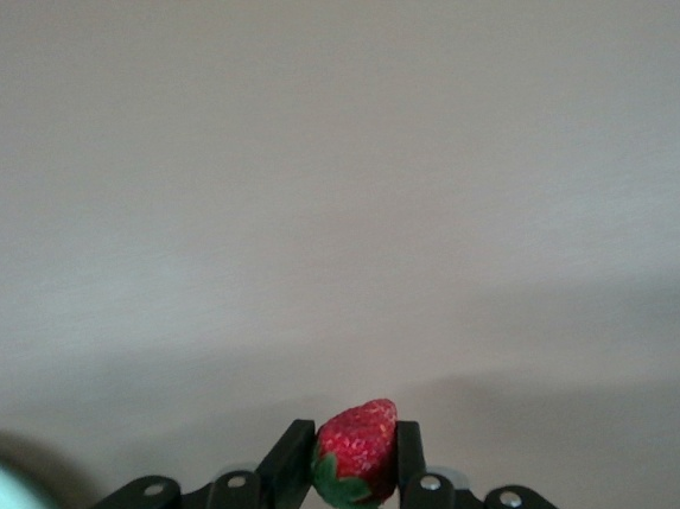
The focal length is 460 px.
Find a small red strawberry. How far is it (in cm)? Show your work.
Location: (355, 451)
Edge pixels: (313, 456), (395, 457)
Size in the image = sqrt((395 - 313)**2 + (457 - 456)**2) = 82 px
Actual size ~ 2.5 cm
Distance = focal length * actual size / size in the image = 460 * 2.5 / 82 = 14.0 cm
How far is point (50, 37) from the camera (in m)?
0.257
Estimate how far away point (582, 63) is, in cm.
23.9
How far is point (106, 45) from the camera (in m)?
0.254
